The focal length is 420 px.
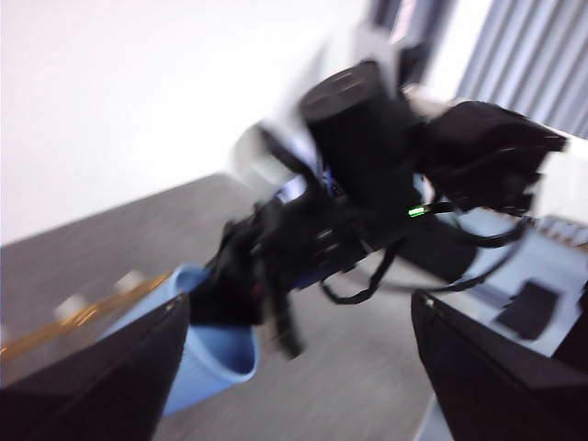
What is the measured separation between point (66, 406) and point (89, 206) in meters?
0.935

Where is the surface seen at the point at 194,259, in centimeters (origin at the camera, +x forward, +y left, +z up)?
(85.4, 21.8, -7.9)

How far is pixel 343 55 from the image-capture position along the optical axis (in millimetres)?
1490

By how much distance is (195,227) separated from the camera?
0.949m

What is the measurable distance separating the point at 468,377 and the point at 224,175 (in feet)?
3.709

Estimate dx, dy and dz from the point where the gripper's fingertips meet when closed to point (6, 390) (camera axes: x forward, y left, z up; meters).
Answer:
(-0.069, 0.045, 0.001)

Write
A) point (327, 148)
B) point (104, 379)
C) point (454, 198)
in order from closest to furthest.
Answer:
point (104, 379) → point (327, 148) → point (454, 198)

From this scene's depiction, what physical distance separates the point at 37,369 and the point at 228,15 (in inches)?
32.32

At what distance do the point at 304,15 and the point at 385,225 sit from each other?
1.084 m

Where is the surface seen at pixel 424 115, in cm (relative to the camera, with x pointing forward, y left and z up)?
(31.5, -9.3, 8.0)

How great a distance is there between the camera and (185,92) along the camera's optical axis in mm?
980

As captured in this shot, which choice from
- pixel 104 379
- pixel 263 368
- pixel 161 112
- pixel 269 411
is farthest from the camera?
pixel 161 112

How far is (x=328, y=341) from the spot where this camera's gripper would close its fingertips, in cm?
63.8

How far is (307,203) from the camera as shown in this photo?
1.015 ft

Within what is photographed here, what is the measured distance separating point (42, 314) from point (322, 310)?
0.472 m

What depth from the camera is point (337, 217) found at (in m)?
0.304

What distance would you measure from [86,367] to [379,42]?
4.227ft

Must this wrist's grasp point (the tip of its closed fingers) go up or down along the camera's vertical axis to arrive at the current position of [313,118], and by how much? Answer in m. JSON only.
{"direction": "up", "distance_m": 0.092}

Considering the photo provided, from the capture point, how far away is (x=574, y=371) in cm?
8.3

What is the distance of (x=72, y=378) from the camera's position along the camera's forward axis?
0.266 feet

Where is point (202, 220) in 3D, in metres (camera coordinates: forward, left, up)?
(0.980, 0.231, 0.003)

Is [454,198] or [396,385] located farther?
[396,385]

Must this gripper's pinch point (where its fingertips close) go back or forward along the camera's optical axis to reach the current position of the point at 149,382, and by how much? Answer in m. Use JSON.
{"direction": "back", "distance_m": 0.030}

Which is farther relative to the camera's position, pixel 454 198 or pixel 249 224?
pixel 249 224

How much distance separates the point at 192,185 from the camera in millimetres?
1101

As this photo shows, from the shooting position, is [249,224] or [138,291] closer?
[249,224]

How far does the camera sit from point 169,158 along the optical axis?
1.032 meters
